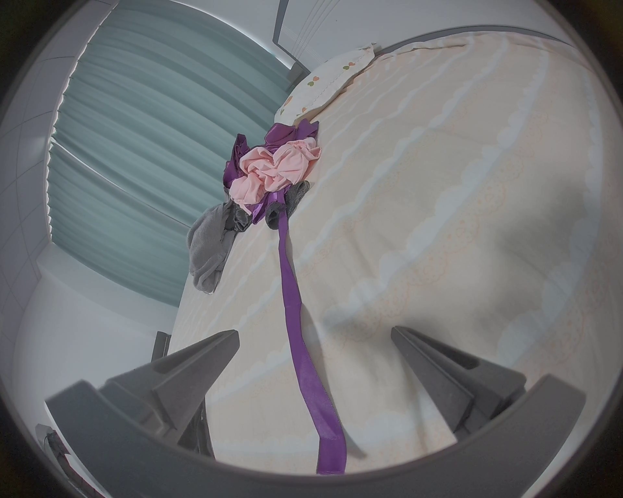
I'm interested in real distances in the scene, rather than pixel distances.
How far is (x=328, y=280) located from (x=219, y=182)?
5.241 feet

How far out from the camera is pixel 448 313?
0.066 m

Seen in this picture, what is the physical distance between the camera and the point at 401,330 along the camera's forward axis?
79 mm

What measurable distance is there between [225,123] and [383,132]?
145.9cm

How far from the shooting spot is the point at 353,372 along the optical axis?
8.8 cm

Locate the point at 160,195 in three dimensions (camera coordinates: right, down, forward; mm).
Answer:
(-1418, -511, 1207)

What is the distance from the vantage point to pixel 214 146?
3.755 feet

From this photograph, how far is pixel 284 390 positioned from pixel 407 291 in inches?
4.96

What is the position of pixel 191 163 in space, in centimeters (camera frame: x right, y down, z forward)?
(-102.0, -73.2, 116.1)

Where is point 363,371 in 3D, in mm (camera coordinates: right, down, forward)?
(31, 72, 84)

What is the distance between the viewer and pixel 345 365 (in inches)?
3.69

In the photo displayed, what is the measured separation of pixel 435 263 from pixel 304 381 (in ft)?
0.393

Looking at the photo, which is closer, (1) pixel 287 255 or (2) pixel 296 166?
(1) pixel 287 255

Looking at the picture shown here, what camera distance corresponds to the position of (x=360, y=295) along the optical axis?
11.0 centimetres

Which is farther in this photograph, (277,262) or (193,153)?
(193,153)

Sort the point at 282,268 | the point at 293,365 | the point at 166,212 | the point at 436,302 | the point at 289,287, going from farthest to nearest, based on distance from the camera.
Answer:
the point at 166,212
the point at 282,268
the point at 289,287
the point at 293,365
the point at 436,302

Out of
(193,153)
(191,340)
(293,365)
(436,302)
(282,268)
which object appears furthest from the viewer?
(193,153)

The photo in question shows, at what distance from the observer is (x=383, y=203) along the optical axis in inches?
5.02

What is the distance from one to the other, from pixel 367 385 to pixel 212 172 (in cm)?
167.5

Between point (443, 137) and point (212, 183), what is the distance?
5.455ft

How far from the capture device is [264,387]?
0.431 ft

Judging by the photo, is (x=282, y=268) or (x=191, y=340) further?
(x=191, y=340)

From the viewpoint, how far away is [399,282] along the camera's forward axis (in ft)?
0.308
